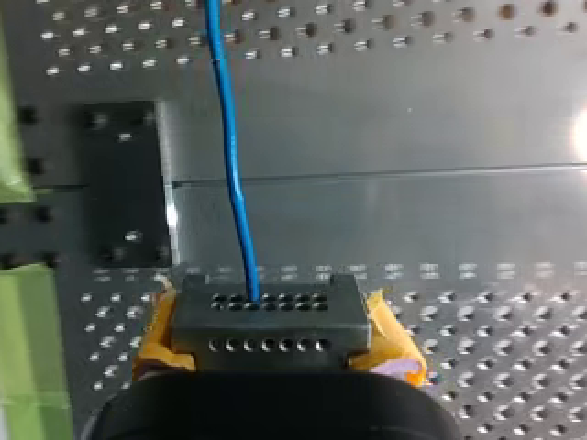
- Measure how far the worktop seen at 435,138 and pixel 59,112 are from each other.
- Around 0.218 m, point to point.
- How far apart, point to point, are pixel 534,186 and pixel 116,316?
- 0.257 m
- Compute the depth of the worktop seen at 435,138 in camera coordinates.
- About 0.305 m.
- Can you tell how far pixel 534,186 is from the camera?
- 0.304 m from the camera.
